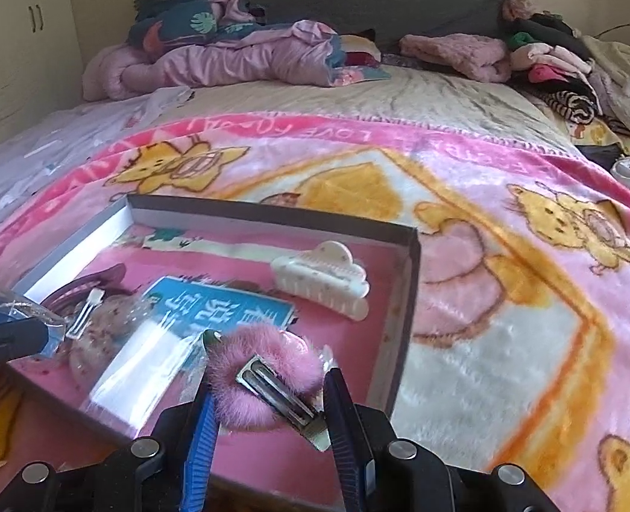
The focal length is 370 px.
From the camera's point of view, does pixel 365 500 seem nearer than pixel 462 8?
Yes

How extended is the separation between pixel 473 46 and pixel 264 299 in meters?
1.534

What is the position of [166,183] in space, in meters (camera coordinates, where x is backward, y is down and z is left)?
(-0.474, -0.104, 0.202)

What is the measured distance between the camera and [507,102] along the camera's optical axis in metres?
0.973

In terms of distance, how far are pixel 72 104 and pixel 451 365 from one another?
3.024 metres

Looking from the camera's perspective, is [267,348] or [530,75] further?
[530,75]

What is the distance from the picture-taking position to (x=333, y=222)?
315 mm

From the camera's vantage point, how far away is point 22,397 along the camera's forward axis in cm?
19.3

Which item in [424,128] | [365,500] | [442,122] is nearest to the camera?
[365,500]

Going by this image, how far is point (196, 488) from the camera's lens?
65mm

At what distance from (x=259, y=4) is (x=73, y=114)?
1.170m

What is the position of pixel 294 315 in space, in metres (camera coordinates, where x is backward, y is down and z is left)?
(-0.264, 0.043, 0.015)

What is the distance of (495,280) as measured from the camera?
29.9cm

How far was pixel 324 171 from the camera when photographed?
0.480m

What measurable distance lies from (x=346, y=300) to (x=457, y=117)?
2.398 ft

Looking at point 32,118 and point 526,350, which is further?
point 32,118

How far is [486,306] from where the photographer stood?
273mm

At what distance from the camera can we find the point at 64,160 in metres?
0.634

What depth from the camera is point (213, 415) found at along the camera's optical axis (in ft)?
0.309

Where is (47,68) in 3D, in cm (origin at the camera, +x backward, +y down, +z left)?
(-187.8, -141.0, 183.6)

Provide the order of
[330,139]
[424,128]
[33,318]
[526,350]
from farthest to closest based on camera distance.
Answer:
1. [424,128]
2. [330,139]
3. [526,350]
4. [33,318]

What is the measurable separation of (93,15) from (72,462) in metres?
3.009

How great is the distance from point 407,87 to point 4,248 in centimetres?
113.3
